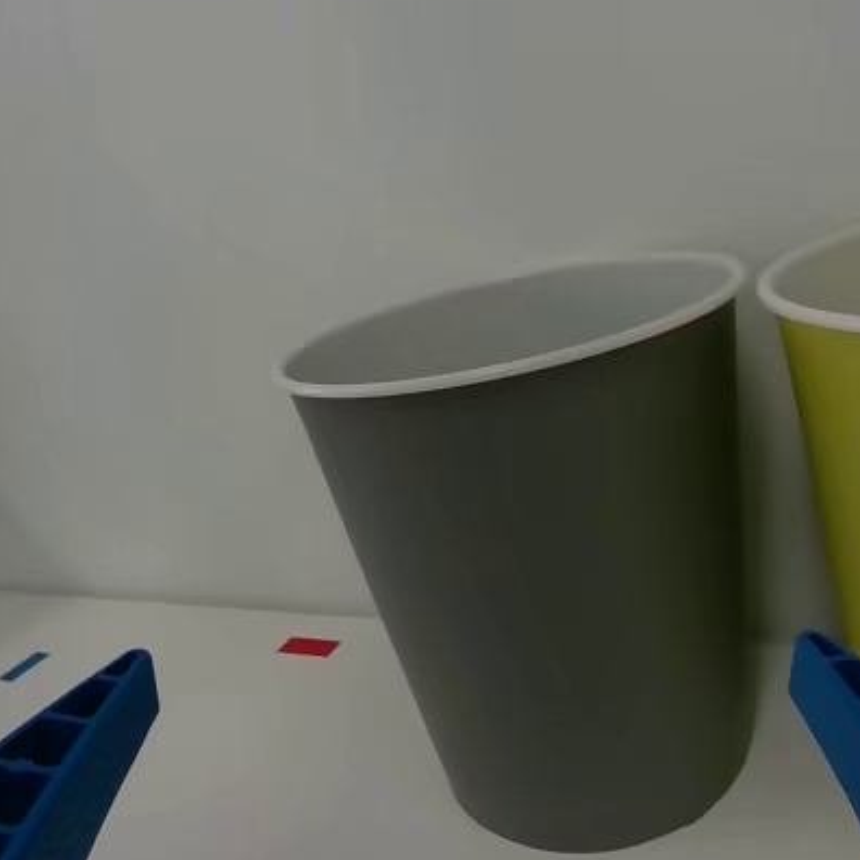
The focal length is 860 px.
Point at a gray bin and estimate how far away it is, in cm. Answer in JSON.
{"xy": [546, 559], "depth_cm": 31.9}
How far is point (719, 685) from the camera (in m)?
0.375
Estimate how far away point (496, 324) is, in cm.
46.0
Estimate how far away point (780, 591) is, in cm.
46.8
